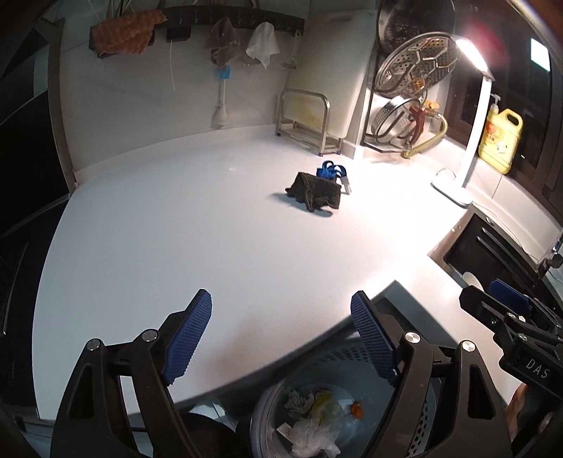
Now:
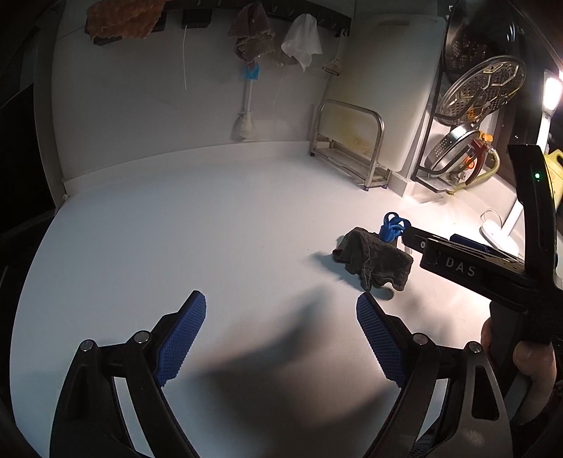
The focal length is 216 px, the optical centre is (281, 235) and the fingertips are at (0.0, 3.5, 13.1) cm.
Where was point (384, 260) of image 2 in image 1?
[320, 189]
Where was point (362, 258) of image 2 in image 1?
[304, 189]
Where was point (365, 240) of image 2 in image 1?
[305, 177]
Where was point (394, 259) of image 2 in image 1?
[327, 186]
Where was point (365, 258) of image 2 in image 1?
[306, 188]
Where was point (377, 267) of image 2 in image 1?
[316, 194]
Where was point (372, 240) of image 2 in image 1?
[310, 176]
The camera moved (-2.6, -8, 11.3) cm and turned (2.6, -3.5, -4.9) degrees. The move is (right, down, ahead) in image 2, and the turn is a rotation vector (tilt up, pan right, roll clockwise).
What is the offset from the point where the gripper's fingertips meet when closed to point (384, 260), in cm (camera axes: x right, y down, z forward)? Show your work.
In image 1: (320, 189)
Lens distortion: too large to triangulate
Depth by eye: about 21.8 cm
Right of the camera: about 11.3 cm
Down from the camera: about 2.7 cm
From the fingertips = (right, down, depth) - fingertips = (11.3, 2.7, 21.8) - (0.0, 3.5, 13.1) = (11.3, -0.8, 8.7) cm
Between the fingers? no
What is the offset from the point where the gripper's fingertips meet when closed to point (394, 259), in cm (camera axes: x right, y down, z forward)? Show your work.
In image 1: (327, 186)
Lens distortion: too large to triangulate
Depth by eye: about 21.3 cm
Right of the camera: about 12.4 cm
Down from the camera: about 2.5 cm
From the fingertips = (right, down, depth) - fingertips = (12.4, 2.5, 21.3) - (0.0, 3.5, 13.1) = (12.4, -1.0, 8.2) cm
Between the fingers? no
